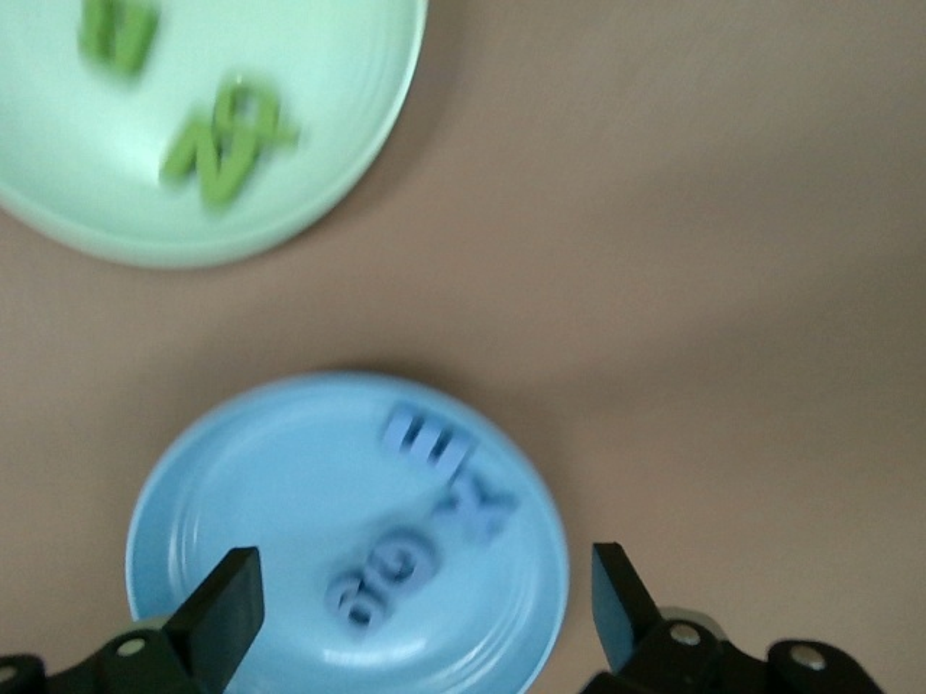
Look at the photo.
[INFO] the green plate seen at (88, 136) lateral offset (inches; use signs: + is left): +5.6
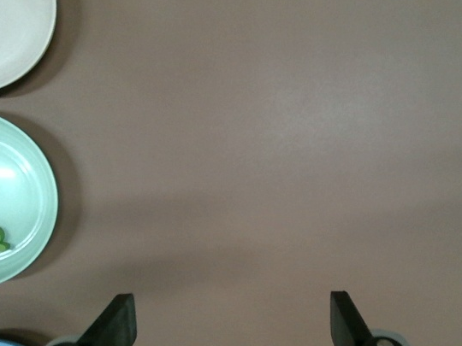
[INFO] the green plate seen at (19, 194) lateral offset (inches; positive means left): +10.1
